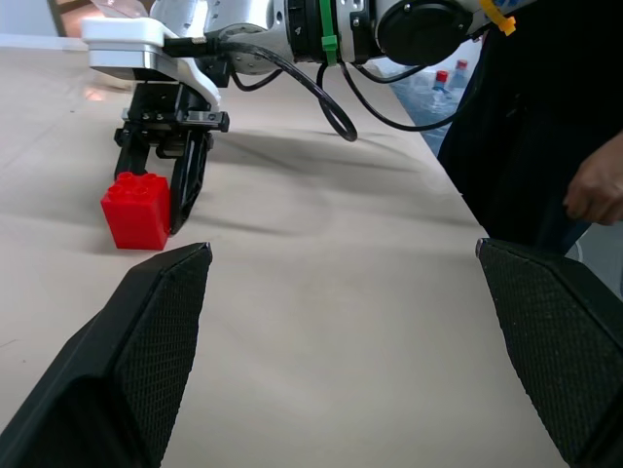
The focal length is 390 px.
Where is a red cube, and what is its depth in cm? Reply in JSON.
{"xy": [137, 202], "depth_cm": 22.7}
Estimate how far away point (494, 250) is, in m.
0.092
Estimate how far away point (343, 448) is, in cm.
16.0
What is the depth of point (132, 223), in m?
0.234
